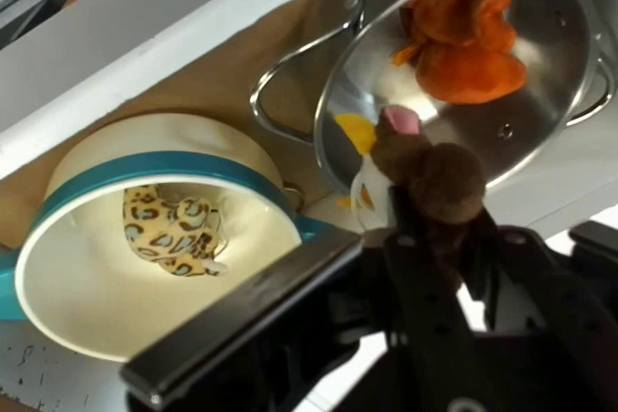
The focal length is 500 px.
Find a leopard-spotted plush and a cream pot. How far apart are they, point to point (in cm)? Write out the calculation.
Leopard-spotted plush: pixel (170, 234), depth ≈ 24.4 cm
Cream pot: pixel (90, 308), depth ≈ 24.9 cm
Difference in the image plane ≈ 5.6 cm
Depth difference = 24.9 − 24.4 = 0.5 cm
Straight-line distance = √(difference in the image plane² + depth difference²) = √(5.6² + 0.5²) = 5.6 cm
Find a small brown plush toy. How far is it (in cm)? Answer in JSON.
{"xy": [448, 182], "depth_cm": 14.2}
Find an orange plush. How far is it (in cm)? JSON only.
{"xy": [468, 73], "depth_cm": 21.5}
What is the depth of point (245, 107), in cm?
24.7
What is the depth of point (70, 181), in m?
0.206
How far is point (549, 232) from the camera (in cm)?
23.1
